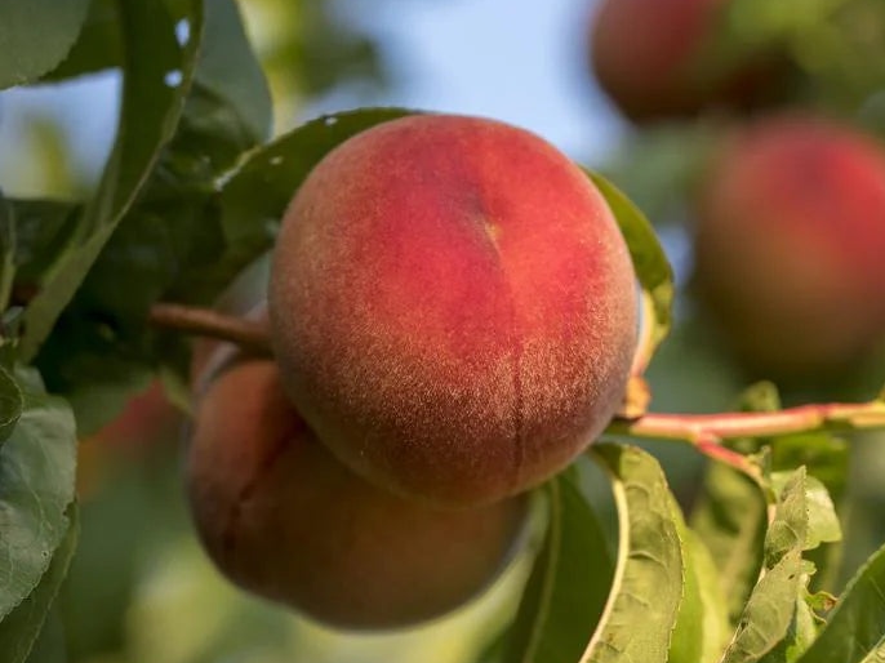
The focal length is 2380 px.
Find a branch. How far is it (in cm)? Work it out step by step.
Location: (214, 326)
Endpoints: (149, 311), (271, 343)
Span in the image = sqrt((271 - 149)^2 + (343 - 311)^2) = 126 px
Physical span: about 2.5 cm
Distance = focal length * physical span / span in the image = 2380 * 2.5 / 126 = 47.2 cm
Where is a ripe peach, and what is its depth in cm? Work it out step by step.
Location: (454, 308)
Endpoints: (392, 123), (508, 494)
Span in the image = sqrt((508 - 392)^2 + (494 - 123)^2) = 389 px
Physical span: about 7.0 cm
Distance = focal length * physical span / span in the image = 2380 * 7.0 / 389 = 42.8 cm
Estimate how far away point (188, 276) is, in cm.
47.4
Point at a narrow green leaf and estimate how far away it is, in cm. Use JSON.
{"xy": [141, 103], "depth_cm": 46.7}
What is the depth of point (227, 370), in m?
0.49
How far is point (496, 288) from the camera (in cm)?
42.5
